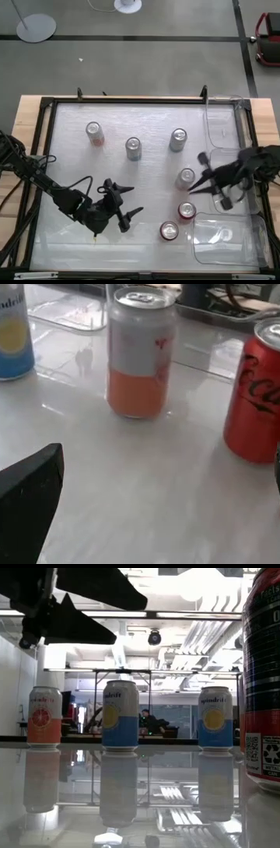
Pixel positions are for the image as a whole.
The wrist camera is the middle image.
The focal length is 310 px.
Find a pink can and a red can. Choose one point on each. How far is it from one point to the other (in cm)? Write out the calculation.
Pink can: pixel (140, 352), depth ~ 28.5 cm
Red can: pixel (275, 389), depth ~ 23.4 cm
Offset in the image plane ~ 10.9 cm
Depth offset = 28.5 - 23.4 = 5.1 cm
Straight-line distance = sqrt(offset in the image plane**2 + depth offset**2) = sqrt(10.9**2 + 5.1**2) = 12.0 cm
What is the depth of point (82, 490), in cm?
26.4
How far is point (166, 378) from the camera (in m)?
0.319
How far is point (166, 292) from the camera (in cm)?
29.4
